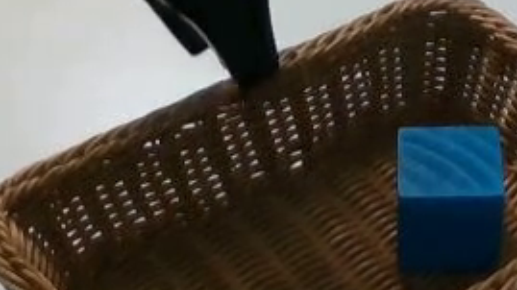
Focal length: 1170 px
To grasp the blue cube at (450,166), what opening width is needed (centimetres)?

4.9

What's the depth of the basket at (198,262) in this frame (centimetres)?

59.4

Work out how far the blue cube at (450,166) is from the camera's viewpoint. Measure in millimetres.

553

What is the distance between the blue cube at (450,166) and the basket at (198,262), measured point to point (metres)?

0.137

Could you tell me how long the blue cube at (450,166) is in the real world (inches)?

2.8

